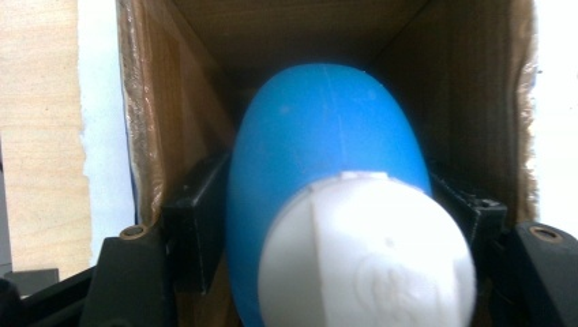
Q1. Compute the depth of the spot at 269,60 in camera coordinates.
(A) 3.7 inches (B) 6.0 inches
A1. (B) 6.0 inches

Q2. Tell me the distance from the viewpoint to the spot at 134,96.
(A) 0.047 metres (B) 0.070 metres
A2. (B) 0.070 metres

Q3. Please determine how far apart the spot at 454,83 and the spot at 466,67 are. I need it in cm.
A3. 0.7 centimetres

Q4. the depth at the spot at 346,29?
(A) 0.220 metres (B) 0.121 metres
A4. (B) 0.121 metres

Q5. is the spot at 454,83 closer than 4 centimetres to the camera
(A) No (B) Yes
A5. (A) No

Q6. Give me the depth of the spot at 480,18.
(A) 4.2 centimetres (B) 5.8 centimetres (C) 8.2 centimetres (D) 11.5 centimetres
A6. (C) 8.2 centimetres

